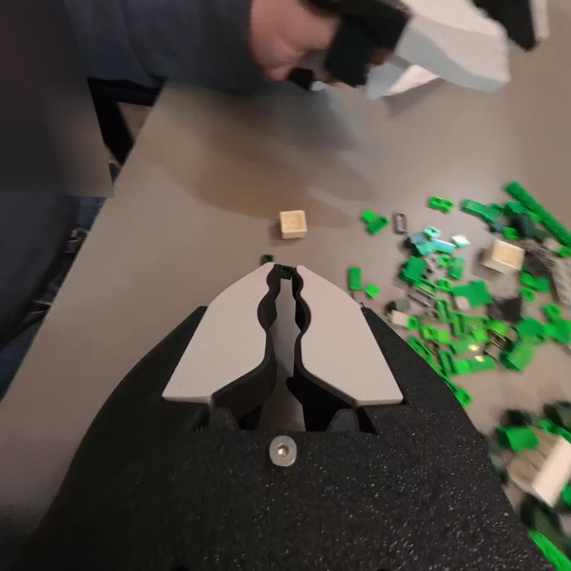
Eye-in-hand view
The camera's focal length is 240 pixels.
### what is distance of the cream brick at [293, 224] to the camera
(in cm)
Around 16.7 centimeters.

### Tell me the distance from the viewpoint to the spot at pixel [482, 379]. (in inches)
Around 5.9 inches.

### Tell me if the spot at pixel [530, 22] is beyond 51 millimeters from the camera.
Yes.

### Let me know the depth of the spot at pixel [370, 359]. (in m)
Around 0.074 meters.

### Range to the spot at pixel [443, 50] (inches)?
Around 4.3 inches.

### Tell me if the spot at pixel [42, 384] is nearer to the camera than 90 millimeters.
No.

